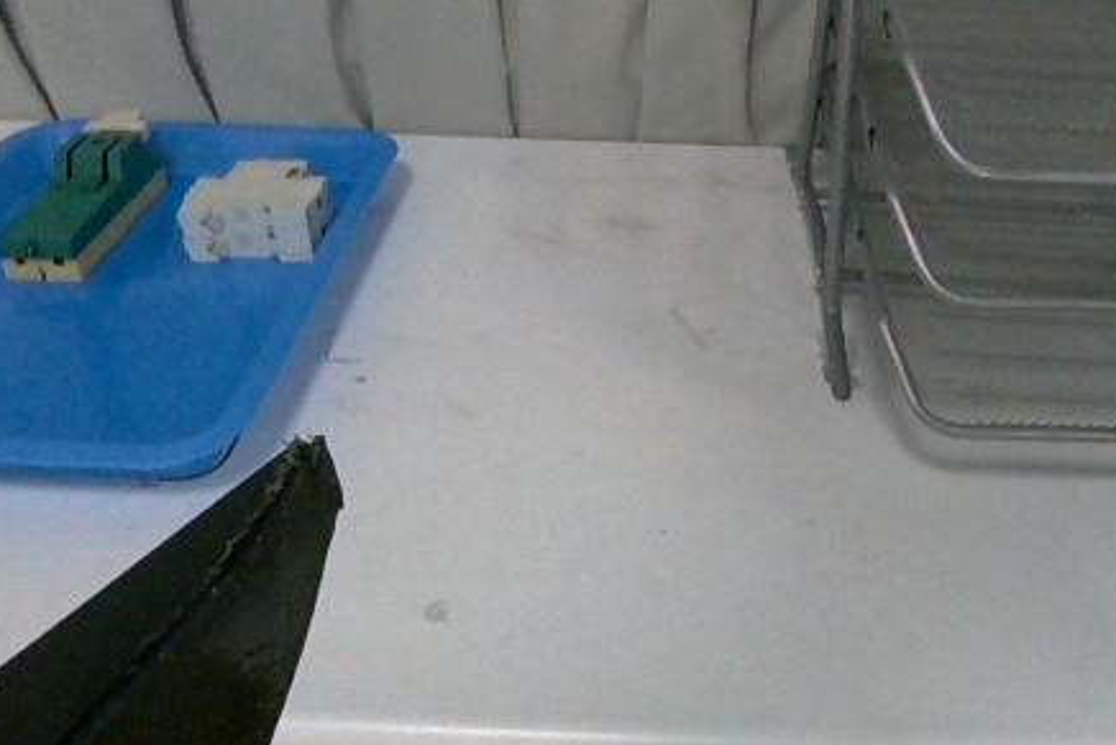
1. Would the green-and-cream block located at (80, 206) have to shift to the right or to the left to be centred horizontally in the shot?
right
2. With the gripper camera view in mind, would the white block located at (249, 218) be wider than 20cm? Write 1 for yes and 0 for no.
0
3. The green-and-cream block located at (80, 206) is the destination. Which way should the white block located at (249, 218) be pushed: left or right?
left
